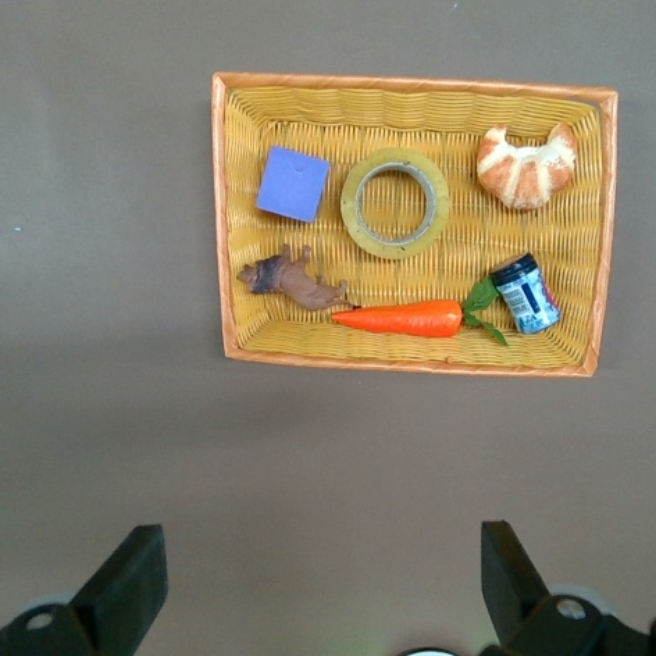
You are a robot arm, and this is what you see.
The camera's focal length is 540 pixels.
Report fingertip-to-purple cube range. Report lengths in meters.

~0.426 meters.

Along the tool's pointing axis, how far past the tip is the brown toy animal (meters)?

~0.405 meters.

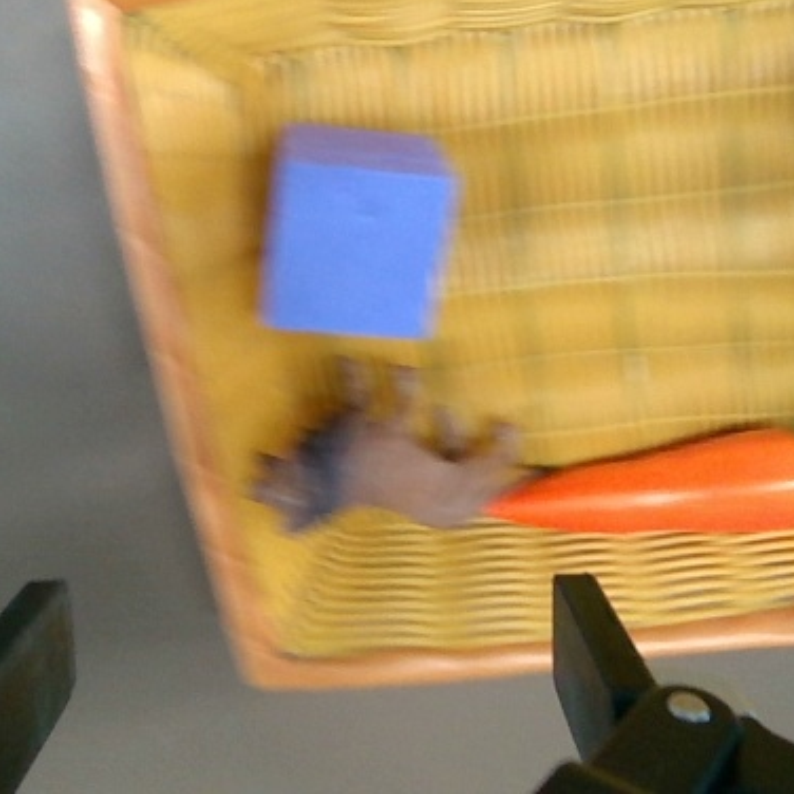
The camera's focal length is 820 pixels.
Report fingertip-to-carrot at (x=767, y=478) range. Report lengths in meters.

~0.253 meters.

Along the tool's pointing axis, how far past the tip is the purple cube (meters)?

~0.121 meters.

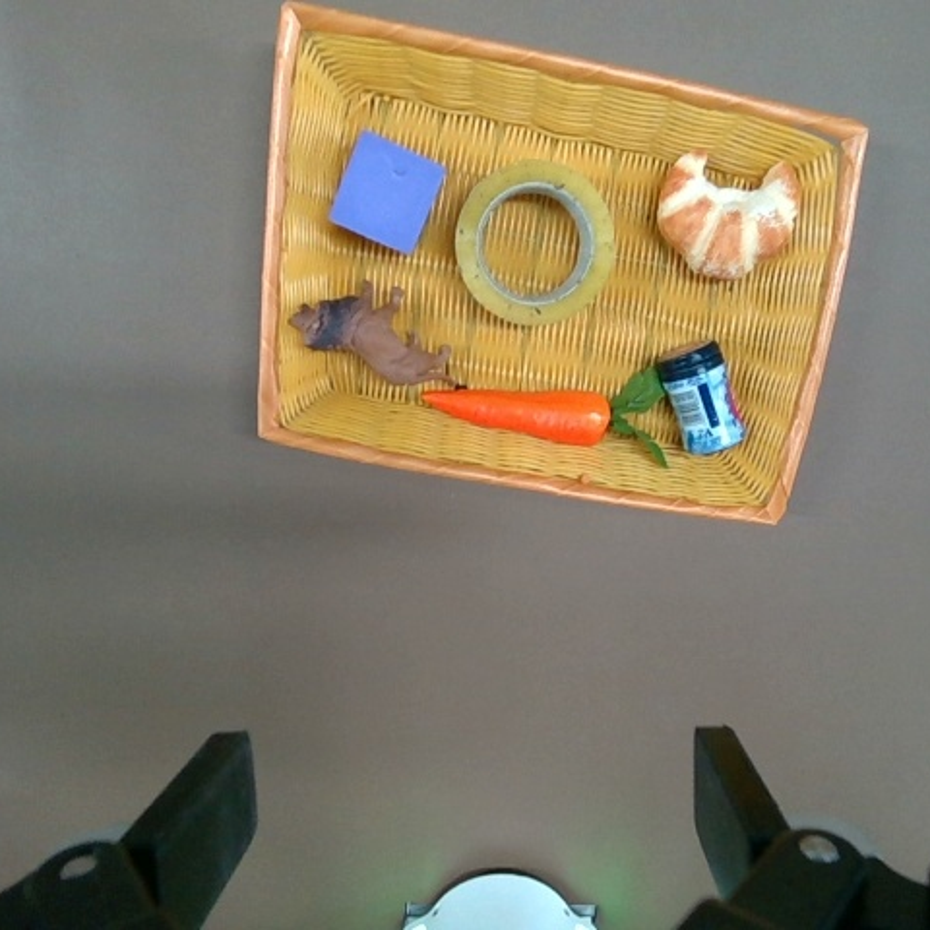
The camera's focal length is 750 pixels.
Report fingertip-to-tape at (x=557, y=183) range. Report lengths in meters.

~0.432 meters.

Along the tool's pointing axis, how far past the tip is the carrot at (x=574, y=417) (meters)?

~0.412 meters.

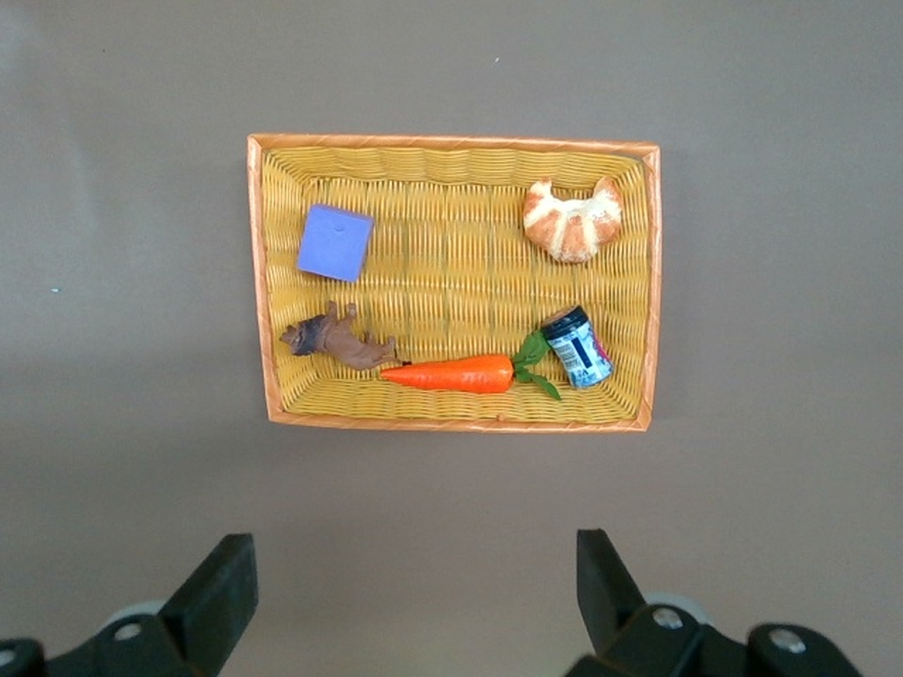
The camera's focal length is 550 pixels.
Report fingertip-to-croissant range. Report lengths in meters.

~0.432 meters.

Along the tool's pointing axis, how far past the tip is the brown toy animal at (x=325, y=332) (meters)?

~0.395 meters.

